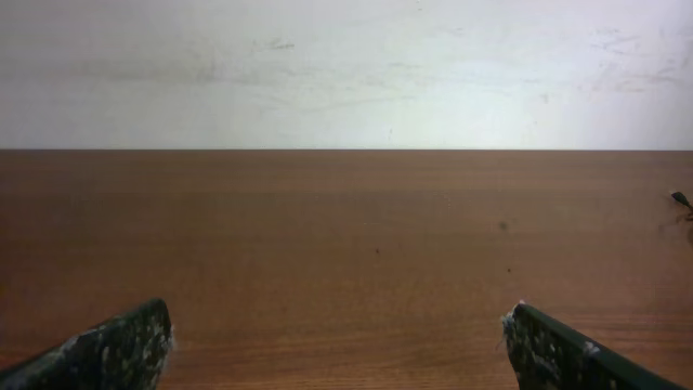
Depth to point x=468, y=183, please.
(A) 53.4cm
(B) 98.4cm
A

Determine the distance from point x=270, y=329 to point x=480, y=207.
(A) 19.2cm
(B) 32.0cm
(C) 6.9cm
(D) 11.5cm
B

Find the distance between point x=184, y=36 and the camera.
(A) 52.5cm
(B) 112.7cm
A

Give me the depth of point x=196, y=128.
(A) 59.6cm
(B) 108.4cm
A

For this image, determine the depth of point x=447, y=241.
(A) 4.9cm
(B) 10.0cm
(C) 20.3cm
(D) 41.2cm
D

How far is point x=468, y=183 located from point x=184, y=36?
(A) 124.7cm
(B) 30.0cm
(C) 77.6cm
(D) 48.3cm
D

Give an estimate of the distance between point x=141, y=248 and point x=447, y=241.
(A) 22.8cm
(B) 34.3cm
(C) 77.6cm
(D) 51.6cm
B

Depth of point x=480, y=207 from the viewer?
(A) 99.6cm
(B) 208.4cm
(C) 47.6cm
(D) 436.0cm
C

